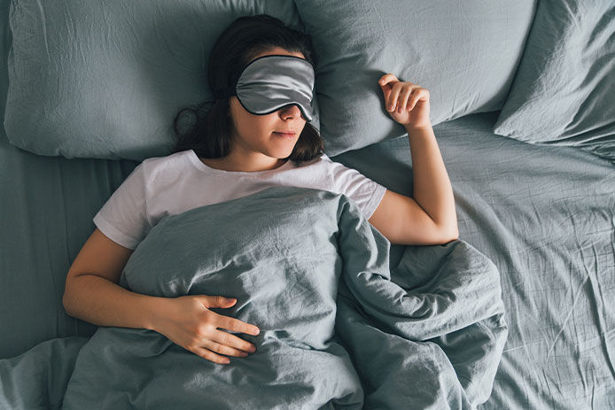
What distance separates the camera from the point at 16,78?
1.04 meters

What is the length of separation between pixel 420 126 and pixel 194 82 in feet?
1.57

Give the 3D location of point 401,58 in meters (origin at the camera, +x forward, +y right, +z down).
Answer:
(1.11, 0.20, -0.30)

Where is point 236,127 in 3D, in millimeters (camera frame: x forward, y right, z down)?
(1080, -143, -157)

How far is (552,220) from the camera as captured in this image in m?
1.26

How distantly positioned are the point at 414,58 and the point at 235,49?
373 millimetres

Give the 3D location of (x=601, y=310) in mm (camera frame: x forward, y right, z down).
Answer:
(1206, 659, 236)

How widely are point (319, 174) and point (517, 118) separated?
480 mm

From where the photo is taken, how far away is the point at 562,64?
1.18 meters

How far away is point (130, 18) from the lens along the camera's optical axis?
1033 millimetres

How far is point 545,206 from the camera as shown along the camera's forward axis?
4.15ft

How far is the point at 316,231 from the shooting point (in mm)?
959

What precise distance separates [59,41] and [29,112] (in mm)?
150

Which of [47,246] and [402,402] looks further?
[47,246]

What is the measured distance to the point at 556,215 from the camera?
4.14 feet

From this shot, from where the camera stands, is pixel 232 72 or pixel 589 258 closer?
pixel 232 72

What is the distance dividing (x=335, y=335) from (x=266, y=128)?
411mm

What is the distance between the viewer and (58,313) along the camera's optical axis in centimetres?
105

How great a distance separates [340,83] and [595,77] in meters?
0.59

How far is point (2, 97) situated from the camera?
1.14 metres

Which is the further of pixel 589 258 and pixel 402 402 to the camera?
pixel 589 258
